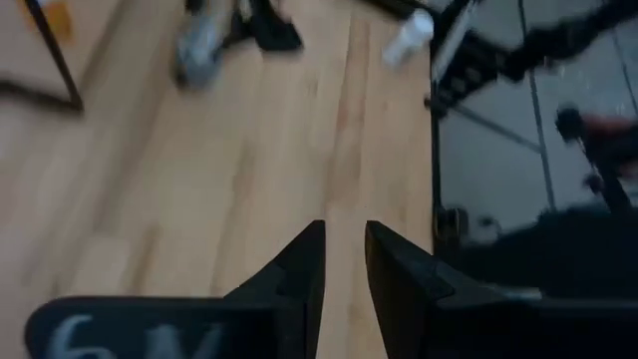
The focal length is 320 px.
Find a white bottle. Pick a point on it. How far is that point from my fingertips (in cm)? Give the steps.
Where the fingertips would meet: pixel (351, 239), depth ≈ 11.0 cm
White bottle: pixel (415, 35), depth ≈ 55.2 cm
Ahead = object depth - fingertip depth = 55.2 - 11.0 = 44.2 cm
Right of the fingertips ≈ 15.2 cm
Down from the fingertips ≈ -27.2 cm
Distance = √(ahead² + right² + down²) = √(44.2² + 15.2² + (-27.2)²) = 54.1 cm
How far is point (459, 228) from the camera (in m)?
0.50
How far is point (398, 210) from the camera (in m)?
0.53
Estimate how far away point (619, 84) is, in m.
3.26
